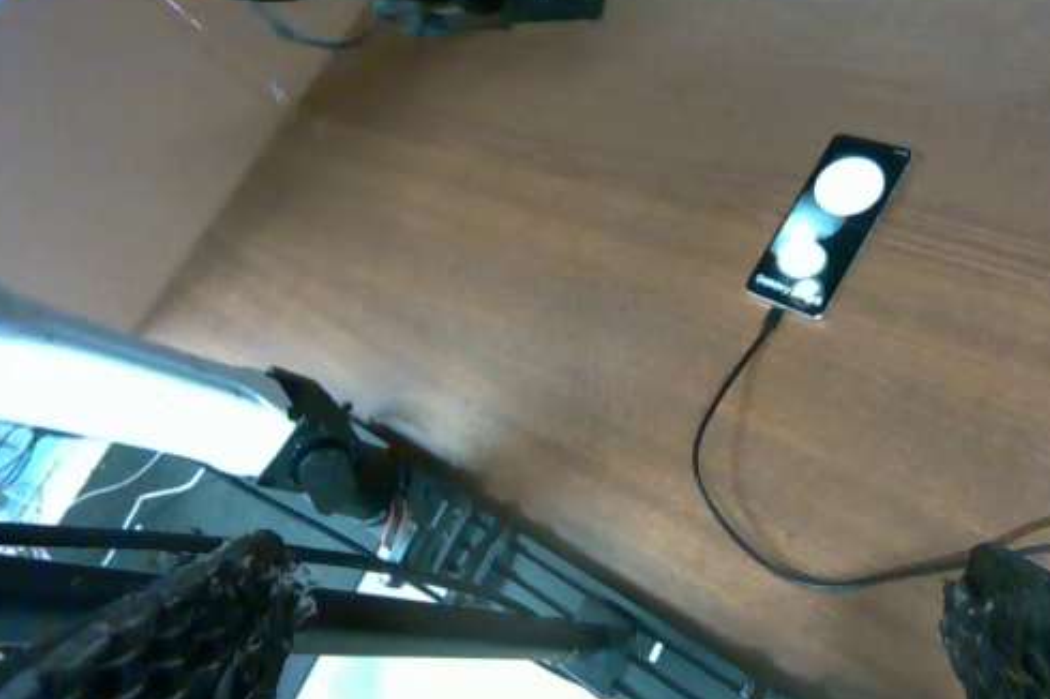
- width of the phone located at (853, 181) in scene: 2.7 inches
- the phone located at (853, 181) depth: 23.0 inches
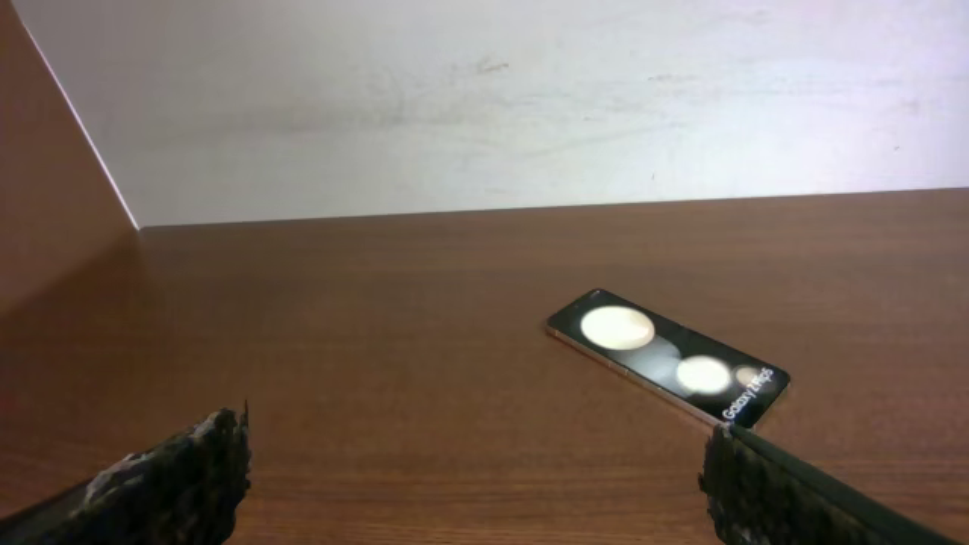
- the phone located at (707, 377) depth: 13.4 inches
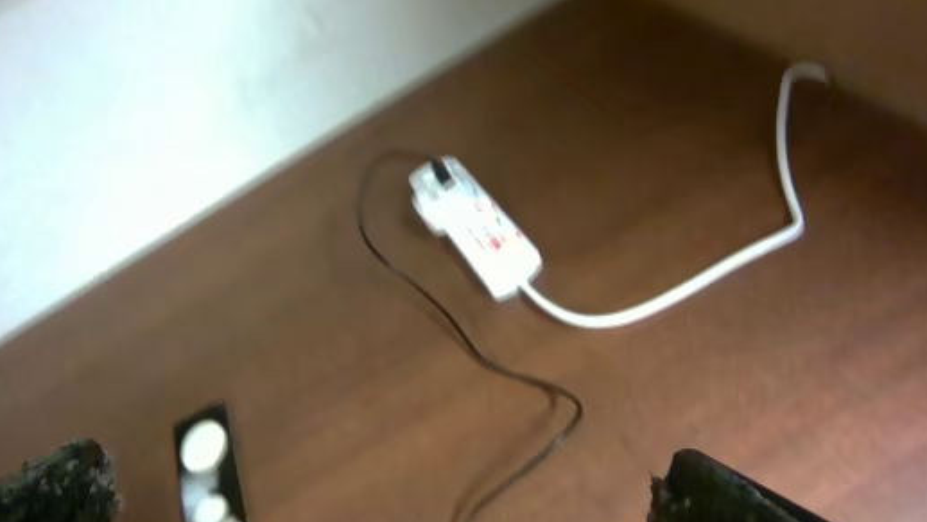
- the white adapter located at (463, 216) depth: 26.1 inches
